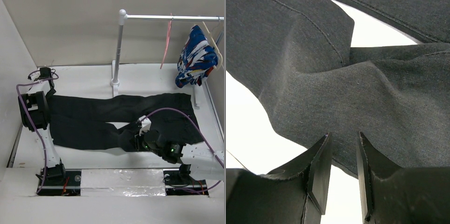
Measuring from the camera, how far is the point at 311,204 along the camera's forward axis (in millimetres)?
79

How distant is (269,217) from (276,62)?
212 mm

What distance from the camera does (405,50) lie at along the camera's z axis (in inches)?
7.00

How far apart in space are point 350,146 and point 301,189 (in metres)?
0.120

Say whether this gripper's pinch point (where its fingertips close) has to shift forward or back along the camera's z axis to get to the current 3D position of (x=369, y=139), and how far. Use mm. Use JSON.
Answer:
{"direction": "forward", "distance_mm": 28}

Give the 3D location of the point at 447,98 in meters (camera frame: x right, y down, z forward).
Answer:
(0.092, -0.011, 0.149)

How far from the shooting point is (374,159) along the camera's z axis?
0.295 ft

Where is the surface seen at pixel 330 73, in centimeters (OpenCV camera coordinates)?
(-0.6, -3.5, 16.7)

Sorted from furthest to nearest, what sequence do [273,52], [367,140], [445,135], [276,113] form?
1. [273,52]
2. [276,113]
3. [445,135]
4. [367,140]

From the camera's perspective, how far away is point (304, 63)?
7.34 inches

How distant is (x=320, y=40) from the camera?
20.4 centimetres

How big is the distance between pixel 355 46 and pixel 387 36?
0.046m

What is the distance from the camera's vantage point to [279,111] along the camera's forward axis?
17.5cm

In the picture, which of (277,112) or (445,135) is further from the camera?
(277,112)

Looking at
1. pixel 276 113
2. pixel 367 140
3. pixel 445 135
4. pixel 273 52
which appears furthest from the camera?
pixel 273 52

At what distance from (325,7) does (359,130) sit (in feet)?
0.526

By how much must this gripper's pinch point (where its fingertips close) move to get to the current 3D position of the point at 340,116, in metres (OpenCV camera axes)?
(-0.002, -0.016, 0.026)

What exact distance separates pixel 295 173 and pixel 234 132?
0.756 feet

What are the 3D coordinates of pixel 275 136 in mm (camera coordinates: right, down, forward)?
(-81, 33, 245)

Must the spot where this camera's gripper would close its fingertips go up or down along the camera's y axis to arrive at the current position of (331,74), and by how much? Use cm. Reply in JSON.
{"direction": "up", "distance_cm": 5.3}

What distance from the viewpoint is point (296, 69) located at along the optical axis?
17.9 centimetres

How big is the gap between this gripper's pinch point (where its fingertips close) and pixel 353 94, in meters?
0.043

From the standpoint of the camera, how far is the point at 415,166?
169mm

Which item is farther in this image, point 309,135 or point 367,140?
point 309,135

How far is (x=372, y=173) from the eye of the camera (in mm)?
70

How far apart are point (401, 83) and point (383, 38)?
3.40 inches
